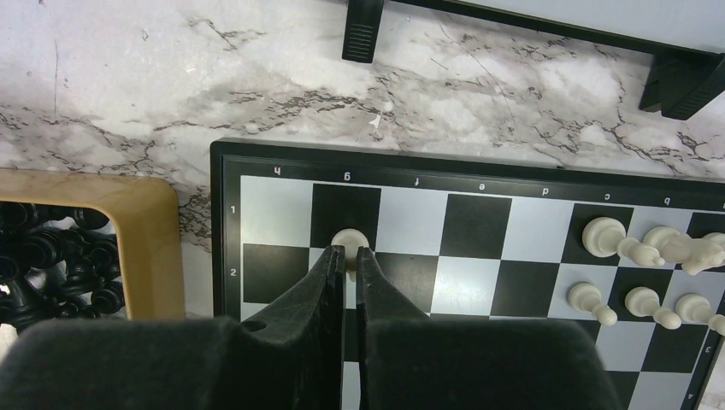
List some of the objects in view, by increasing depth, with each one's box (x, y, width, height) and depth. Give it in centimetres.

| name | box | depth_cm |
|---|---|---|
| black plastic stand | [342, 0, 42, 63] | 13.8 |
| black plastic stand | [640, 53, 85, 67] | 16.4 |
| black chess piece | [67, 208, 42, 22] | 16.9 |
| black chess piece | [0, 202, 47, 29] | 17.0 |
| black chess piece | [15, 229, 75, 40] | 17.6 |
| black chess piece | [59, 255, 45, 43] | 17.7 |
| black chess piece | [0, 256, 55, 76] | 17.8 |
| black chess piece | [91, 236, 30, 46] | 17.9 |
| chess board | [211, 139, 514, 271] | 18.2 |
| black chess piece | [91, 282, 34, 32] | 18.6 |
| black chess piece | [56, 296, 31, 23] | 19.1 |

